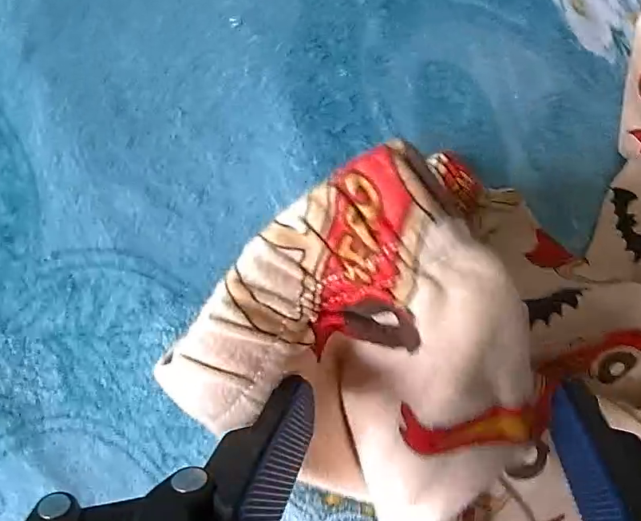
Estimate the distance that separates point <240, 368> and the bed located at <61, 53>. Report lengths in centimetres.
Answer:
About 12.0 cm, straight-line.
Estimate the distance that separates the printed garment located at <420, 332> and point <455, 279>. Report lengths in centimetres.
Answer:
About 1.7 cm, straight-line.
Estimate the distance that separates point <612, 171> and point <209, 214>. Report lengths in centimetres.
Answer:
About 24.7 cm, straight-line.
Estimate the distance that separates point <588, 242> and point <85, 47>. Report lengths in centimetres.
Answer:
About 26.5 cm, straight-line.
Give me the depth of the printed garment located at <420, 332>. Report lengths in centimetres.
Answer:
Its depth is about 12.7 cm.
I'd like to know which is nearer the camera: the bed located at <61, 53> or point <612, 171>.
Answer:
The closer one is the bed located at <61, 53>.
